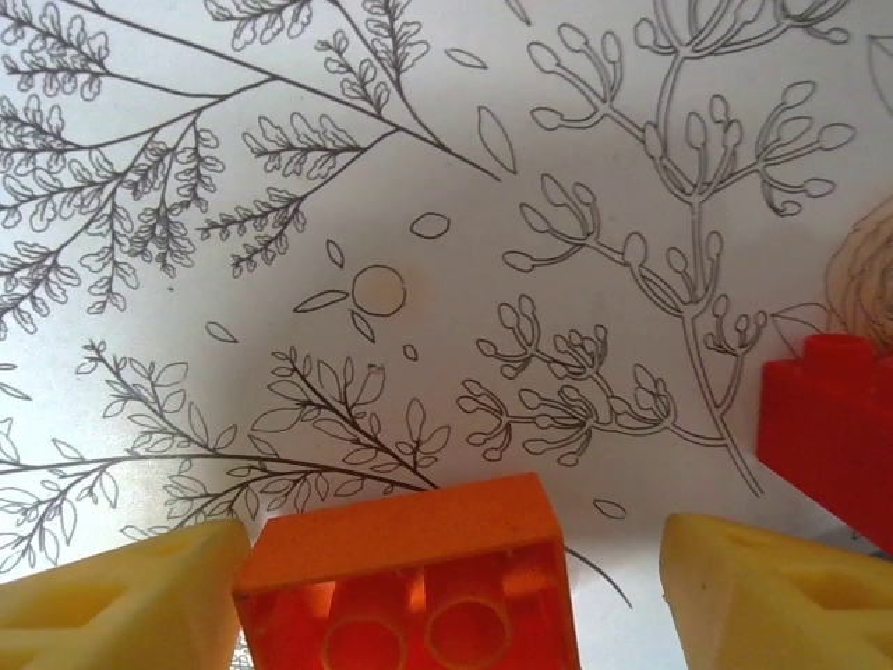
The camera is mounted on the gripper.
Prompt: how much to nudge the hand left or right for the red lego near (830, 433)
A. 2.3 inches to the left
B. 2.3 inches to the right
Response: B

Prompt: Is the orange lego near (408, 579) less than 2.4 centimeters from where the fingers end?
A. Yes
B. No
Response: A

